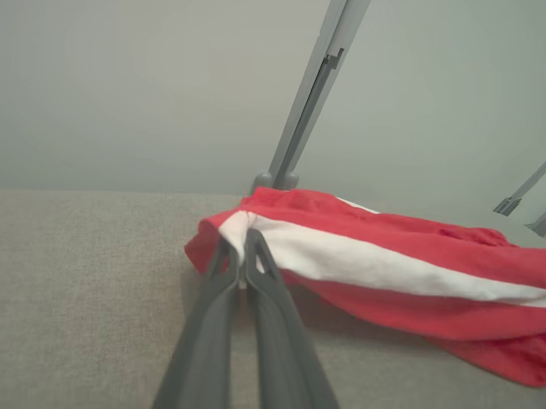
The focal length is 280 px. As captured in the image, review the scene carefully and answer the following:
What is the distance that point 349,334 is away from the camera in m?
0.197

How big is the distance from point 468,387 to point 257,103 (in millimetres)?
468

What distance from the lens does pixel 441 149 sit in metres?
0.791

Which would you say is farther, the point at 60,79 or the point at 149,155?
the point at 149,155

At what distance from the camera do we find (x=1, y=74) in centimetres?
33.1

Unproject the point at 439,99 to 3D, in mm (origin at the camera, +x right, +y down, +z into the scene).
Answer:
(379, -242, 666)

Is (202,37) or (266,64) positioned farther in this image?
(266,64)

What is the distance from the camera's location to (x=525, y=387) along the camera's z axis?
0.679ft

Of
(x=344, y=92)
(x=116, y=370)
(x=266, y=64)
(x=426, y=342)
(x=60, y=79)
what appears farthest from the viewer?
(x=344, y=92)

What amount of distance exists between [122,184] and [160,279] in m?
0.401

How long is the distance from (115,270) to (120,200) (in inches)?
3.27

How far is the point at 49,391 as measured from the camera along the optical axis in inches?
4.55

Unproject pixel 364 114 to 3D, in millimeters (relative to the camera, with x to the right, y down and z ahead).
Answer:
(197, -196, 626)

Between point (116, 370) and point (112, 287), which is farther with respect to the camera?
point (112, 287)

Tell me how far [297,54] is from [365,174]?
0.393 meters

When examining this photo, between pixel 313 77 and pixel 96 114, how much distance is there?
0.382m

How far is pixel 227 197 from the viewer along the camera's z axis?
0.291m

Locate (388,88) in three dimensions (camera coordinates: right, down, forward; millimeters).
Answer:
(239, -243, 600)

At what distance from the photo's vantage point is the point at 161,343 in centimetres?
15.0

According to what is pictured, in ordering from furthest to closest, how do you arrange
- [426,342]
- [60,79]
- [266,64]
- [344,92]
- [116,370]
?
[344,92], [266,64], [60,79], [426,342], [116,370]

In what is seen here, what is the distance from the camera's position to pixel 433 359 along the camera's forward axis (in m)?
0.204

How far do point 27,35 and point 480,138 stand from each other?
102.2 cm

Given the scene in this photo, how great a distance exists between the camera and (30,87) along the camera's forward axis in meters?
0.354
